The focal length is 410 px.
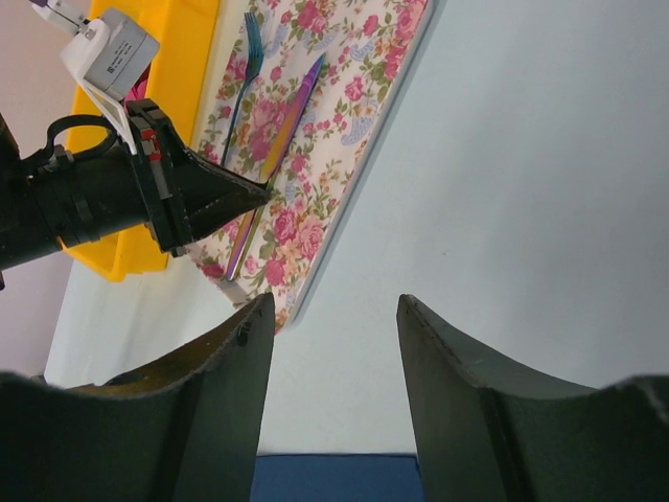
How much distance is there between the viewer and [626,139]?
0.664 ft

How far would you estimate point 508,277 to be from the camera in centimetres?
23.4

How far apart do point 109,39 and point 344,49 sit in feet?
0.572

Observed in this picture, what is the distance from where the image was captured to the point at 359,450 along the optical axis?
28.9cm

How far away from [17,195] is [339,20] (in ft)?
0.873

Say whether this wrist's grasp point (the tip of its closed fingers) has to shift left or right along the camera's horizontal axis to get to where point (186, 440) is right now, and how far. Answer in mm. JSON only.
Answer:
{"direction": "left", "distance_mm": 23}

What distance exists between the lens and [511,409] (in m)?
0.051

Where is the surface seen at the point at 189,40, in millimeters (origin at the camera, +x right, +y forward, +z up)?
(-162, 439, 231)

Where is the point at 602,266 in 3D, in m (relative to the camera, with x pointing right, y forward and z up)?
(0.133, 0.205, -0.006)

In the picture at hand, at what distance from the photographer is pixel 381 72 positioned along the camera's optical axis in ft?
0.997

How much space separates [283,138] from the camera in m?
0.365

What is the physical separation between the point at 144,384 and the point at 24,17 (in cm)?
72.1

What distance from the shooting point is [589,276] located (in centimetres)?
20.8

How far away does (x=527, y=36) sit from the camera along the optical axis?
23.8 centimetres

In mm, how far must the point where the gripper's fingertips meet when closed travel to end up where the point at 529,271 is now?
132

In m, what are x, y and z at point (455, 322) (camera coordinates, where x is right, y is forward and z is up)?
(0.072, 0.252, -0.043)

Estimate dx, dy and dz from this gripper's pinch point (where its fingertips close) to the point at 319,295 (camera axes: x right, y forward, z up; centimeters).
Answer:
(-1.4, 17.7, -1.6)

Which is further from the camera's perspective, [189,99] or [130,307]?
[130,307]

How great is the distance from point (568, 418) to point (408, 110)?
0.272 metres

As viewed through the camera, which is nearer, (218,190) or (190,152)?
(190,152)

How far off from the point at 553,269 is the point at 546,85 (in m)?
0.104

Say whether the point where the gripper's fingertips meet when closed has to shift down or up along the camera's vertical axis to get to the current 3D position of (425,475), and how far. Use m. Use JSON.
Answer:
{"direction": "down", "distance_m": 0.040}

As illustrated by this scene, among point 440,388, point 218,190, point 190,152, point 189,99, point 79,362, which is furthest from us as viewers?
point 79,362

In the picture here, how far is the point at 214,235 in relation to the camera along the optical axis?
422 millimetres

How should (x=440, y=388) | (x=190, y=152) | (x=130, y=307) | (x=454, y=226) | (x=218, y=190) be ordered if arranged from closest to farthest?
(x=440, y=388) < (x=454, y=226) < (x=190, y=152) < (x=218, y=190) < (x=130, y=307)

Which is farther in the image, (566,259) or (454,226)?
(454,226)
